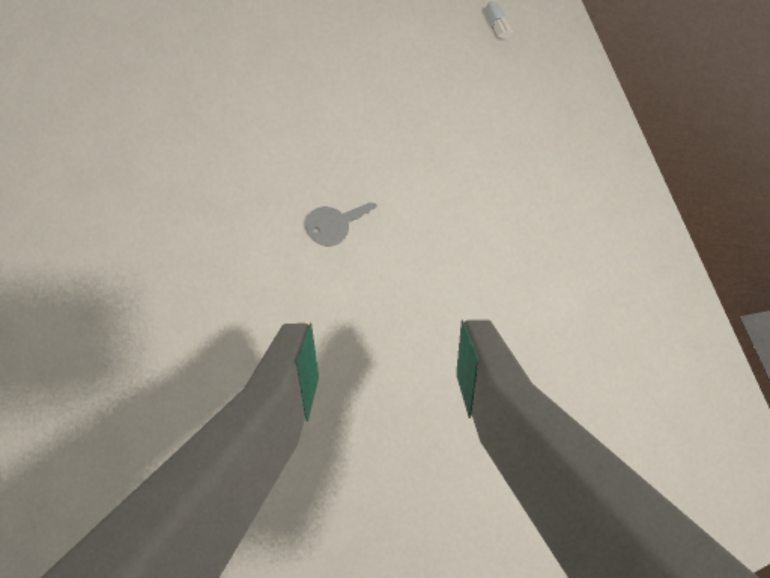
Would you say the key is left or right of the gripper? Left, as far as I can tell.
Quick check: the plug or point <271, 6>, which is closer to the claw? Point <271, 6> is the nearer one.
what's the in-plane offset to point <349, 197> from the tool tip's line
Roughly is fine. 2cm left and 3cm up.
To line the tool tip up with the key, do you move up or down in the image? Move the hand up.
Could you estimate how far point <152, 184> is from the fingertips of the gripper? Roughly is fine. Estimated at 16cm.
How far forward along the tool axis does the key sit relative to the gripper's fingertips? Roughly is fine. Approximately 10cm.
